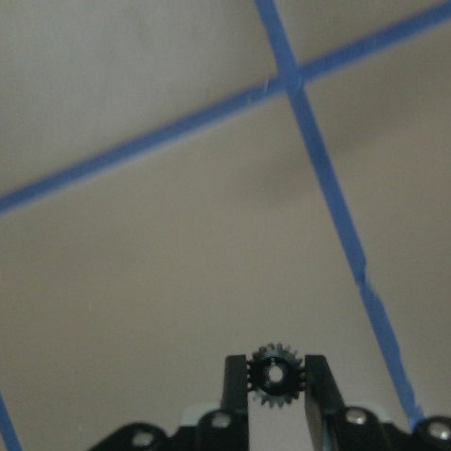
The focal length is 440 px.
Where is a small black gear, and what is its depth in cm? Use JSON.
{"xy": [275, 371], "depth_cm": 14.5}
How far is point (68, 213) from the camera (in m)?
0.266
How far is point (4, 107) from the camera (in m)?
0.269
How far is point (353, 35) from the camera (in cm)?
23.7
